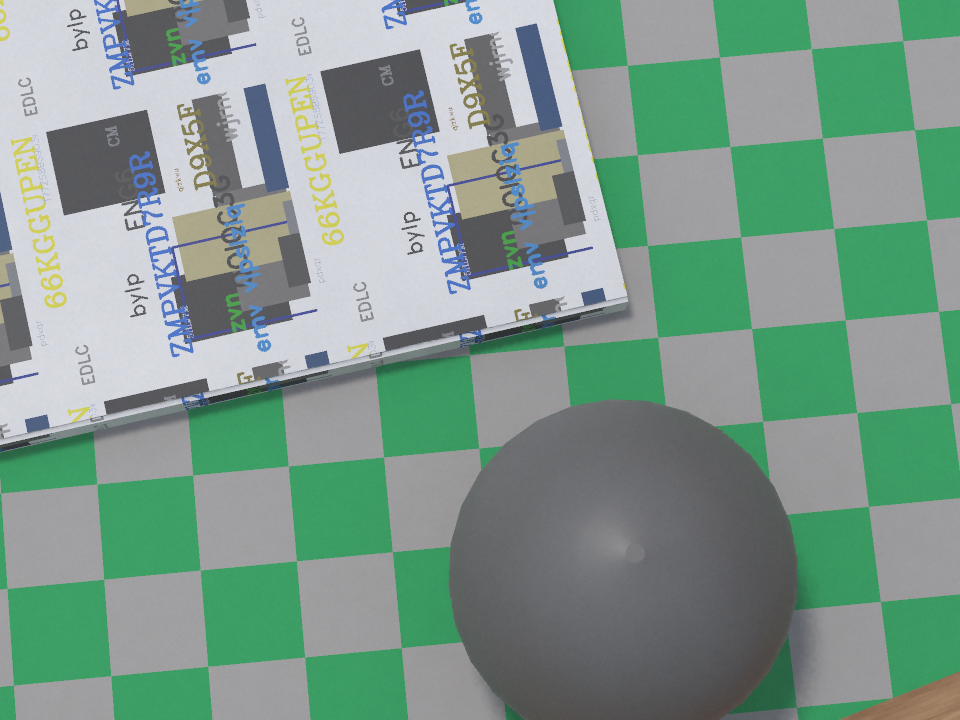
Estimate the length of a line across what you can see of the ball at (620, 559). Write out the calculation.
Real size ≈ 6.5 cm
Endpoints: (450, 559), (797, 559)
Apparent size = 797 - 450 = 347 px
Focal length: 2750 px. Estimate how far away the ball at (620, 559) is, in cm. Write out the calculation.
Distance = focal length × real size / apparent size = 2750 × 6.5 / 347 = 51.5 cm
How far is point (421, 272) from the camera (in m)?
0.560
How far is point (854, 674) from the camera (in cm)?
55.6
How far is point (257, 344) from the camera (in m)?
0.557
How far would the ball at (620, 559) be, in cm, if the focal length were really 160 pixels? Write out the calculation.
Distance = focal length × real size / apparent size = 160 × 6.5 / 347 = 3.0 cm
